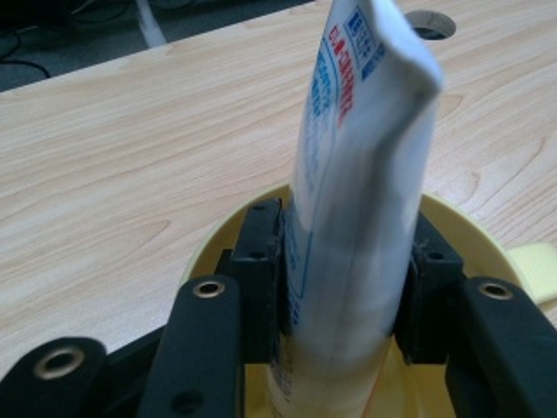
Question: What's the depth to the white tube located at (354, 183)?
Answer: Approx. 0.060 m.

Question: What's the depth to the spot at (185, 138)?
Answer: Approx. 0.262 m.

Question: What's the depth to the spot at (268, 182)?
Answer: Approx. 0.240 m.

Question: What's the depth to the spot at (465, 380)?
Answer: Approx. 0.069 m.

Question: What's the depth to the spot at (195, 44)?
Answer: Approx. 0.325 m.

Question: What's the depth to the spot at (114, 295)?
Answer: Approx. 0.199 m.

